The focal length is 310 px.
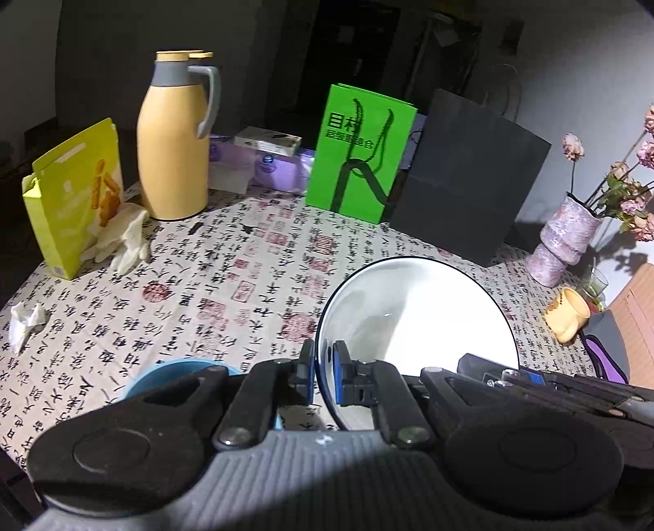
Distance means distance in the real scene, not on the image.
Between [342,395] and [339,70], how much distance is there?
4.777 m

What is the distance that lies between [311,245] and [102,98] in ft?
10.365

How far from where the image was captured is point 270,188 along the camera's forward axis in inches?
27.38

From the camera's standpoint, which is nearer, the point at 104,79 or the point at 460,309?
the point at 460,309

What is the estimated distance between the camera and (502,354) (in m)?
0.156

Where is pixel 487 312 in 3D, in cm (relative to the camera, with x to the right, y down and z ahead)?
(9.9, 2.5, 16.9)

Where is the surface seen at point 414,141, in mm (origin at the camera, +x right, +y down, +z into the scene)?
(198, -290, 618)

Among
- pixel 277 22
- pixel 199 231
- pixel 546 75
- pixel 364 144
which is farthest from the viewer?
pixel 277 22

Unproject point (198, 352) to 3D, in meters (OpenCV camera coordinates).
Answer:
(-0.158, 0.101, 0.351)

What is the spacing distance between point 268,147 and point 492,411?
0.652m

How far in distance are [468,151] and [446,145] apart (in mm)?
47

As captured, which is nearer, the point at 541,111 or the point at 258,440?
the point at 258,440

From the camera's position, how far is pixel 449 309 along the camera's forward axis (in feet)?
0.600

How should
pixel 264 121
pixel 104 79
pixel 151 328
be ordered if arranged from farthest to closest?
pixel 264 121
pixel 104 79
pixel 151 328

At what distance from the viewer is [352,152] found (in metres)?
0.596

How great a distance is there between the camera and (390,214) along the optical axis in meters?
0.691

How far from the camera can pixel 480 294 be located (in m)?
0.171

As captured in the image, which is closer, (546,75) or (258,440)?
(258,440)

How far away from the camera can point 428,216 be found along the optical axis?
641 millimetres

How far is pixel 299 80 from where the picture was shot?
12.408 feet

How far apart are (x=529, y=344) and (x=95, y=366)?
720 millimetres

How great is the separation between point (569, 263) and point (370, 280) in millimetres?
750

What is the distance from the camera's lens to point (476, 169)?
21.67 inches
